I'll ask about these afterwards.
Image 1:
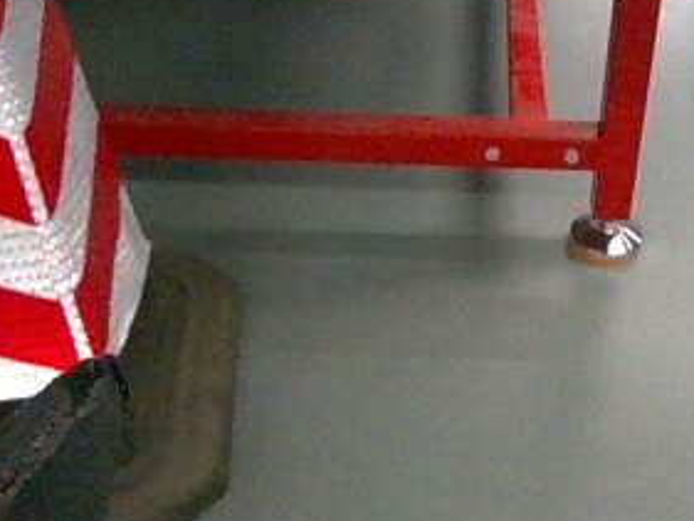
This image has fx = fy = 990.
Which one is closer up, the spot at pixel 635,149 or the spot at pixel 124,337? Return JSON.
{"estimate": "spot at pixel 124,337"}
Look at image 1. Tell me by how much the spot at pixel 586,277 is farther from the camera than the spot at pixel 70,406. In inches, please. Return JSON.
{"estimate_in": 36.9}
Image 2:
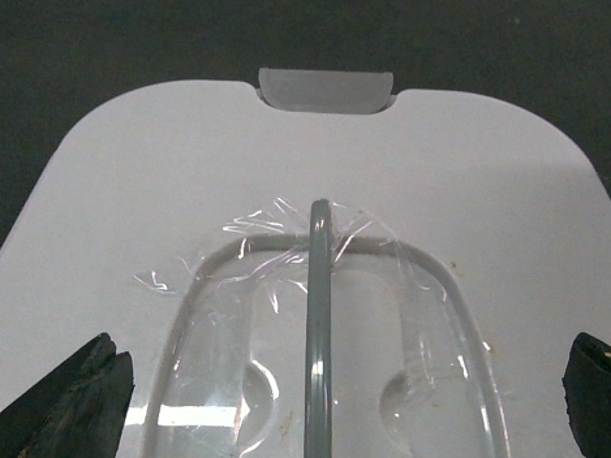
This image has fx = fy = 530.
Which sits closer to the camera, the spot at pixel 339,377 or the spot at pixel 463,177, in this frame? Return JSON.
{"estimate": "spot at pixel 339,377"}
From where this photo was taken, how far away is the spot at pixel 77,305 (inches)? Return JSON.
{"estimate_in": 6.5}
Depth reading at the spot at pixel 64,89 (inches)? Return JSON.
{"estimate_in": 11.2}
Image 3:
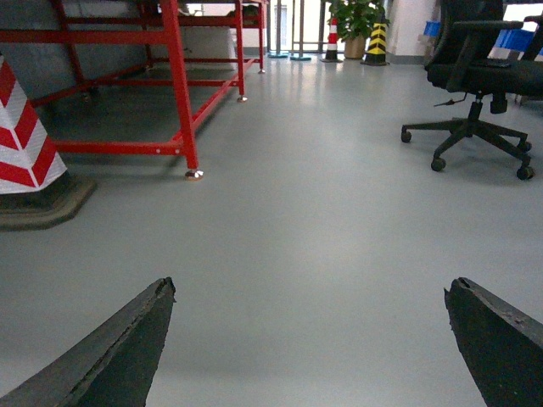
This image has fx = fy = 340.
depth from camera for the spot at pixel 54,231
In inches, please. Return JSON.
{"estimate_in": 44.7}
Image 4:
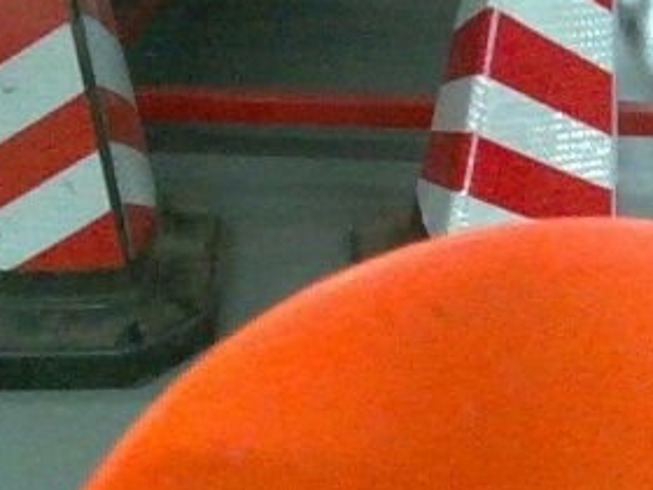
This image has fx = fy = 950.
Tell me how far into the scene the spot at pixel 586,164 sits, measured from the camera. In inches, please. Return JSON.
{"estimate_in": 39.4}
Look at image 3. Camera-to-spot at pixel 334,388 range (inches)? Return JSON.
{"estimate_in": 26.6}
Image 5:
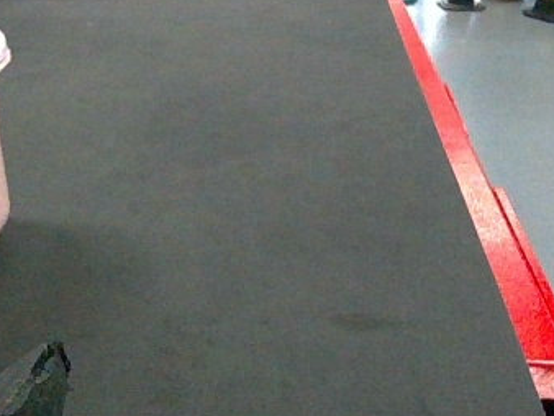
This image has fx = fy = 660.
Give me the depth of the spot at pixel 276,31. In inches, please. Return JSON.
{"estimate_in": 39.6}
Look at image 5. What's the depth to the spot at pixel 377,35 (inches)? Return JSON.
{"estimate_in": 39.1}
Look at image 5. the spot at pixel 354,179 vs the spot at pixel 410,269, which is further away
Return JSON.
{"estimate": "spot at pixel 354,179"}
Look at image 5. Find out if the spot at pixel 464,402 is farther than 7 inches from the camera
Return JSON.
{"estimate": true}
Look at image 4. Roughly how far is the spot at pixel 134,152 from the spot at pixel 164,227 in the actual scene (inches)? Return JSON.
{"estimate_in": 5.8}
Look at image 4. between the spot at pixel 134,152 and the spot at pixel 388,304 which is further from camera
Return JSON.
{"estimate": "spot at pixel 134,152"}
